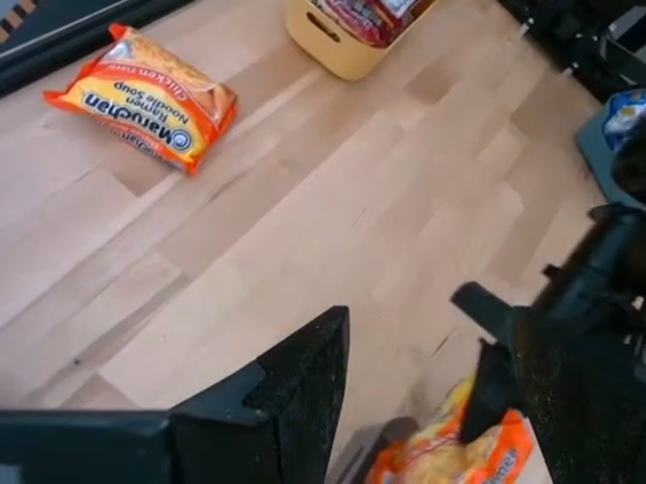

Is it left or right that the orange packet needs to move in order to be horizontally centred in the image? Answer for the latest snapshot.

Right.

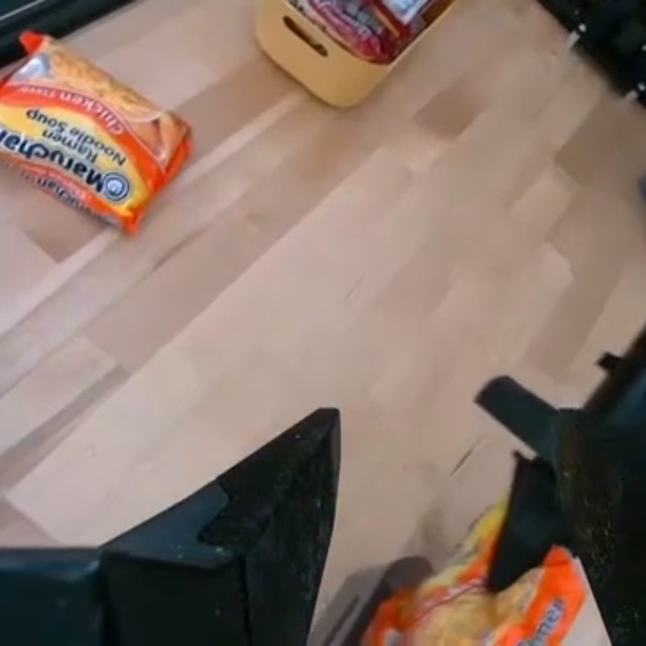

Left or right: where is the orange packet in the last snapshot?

Left.

